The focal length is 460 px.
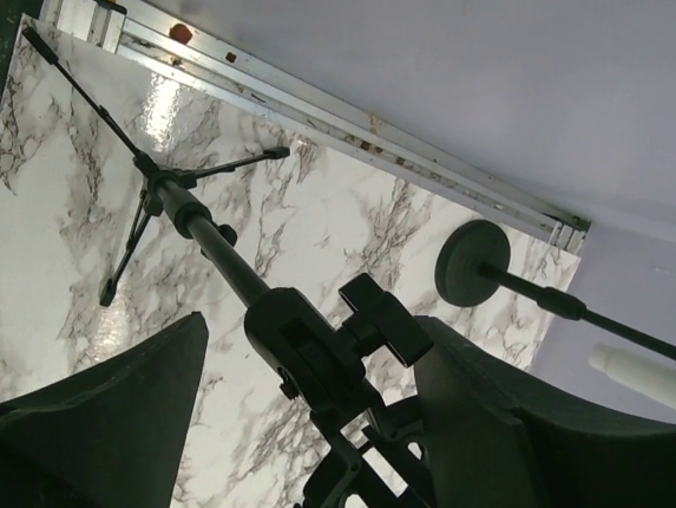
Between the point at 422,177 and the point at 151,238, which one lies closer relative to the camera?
the point at 151,238

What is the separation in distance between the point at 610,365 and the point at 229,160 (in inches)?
15.36

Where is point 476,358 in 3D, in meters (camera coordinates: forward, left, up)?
(0.102, -0.031, -0.023)

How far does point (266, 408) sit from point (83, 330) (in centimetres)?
20.2

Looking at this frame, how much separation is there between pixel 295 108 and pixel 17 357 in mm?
306

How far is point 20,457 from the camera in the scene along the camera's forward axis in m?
0.059

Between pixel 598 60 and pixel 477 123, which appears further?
pixel 477 123

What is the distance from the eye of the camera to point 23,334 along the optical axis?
0.352 meters

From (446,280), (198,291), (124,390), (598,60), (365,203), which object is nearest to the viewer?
(124,390)

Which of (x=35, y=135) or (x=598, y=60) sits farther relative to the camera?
(x=35, y=135)

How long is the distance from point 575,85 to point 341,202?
0.874 feet

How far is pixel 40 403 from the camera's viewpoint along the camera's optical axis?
7.8 centimetres

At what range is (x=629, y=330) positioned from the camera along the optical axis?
40.4 centimetres

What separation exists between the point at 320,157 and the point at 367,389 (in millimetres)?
340

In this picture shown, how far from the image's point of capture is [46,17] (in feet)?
1.011

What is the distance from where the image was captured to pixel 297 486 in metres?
0.544

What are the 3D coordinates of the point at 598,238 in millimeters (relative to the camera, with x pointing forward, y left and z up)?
(674, -379, 23)

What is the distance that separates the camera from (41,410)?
0.072 metres

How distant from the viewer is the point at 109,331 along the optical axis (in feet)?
1.257

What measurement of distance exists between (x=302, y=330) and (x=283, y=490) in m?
0.503

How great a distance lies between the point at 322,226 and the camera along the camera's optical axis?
1.484 feet

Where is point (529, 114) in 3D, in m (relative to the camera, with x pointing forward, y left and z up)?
(0.277, -0.114, 0.083)

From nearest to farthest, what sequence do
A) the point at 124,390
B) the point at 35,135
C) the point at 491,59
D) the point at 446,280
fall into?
the point at 124,390, the point at 491,59, the point at 35,135, the point at 446,280
